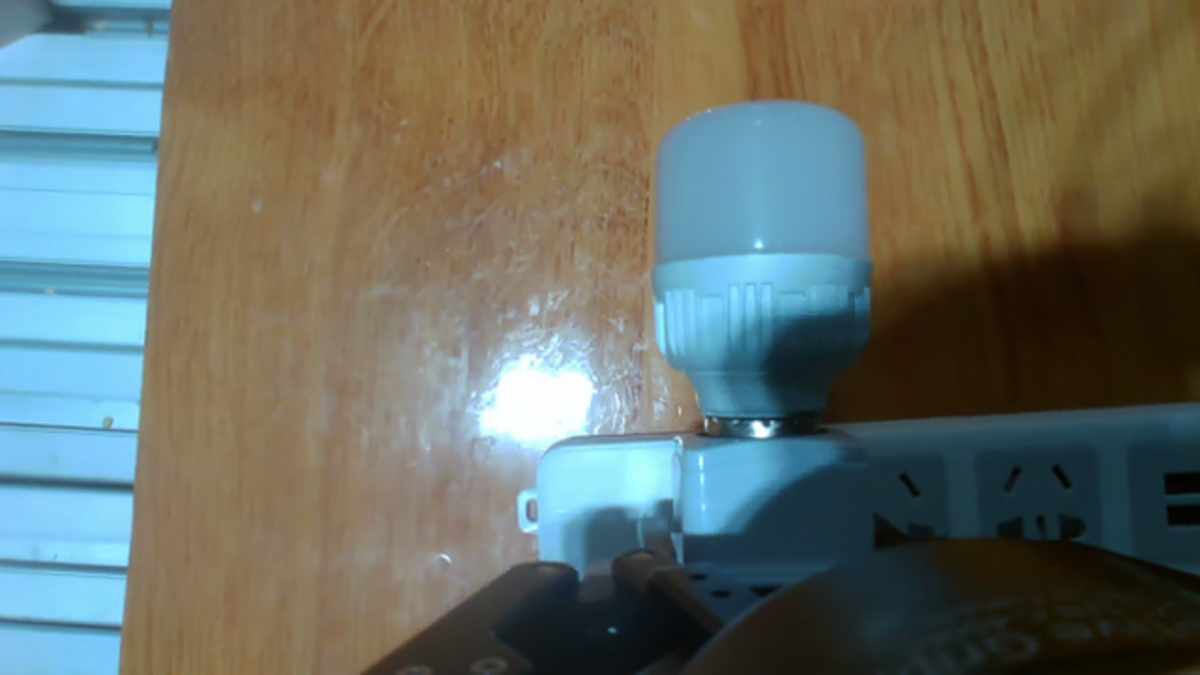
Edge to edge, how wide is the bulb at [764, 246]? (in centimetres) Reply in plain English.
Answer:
To fit around the bulb at [764, 246], the fingers should spread 4.7 centimetres.
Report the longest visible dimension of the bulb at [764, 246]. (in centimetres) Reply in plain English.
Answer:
The maximum extent of the bulb at [764, 246] is roughly 7.1 centimetres.
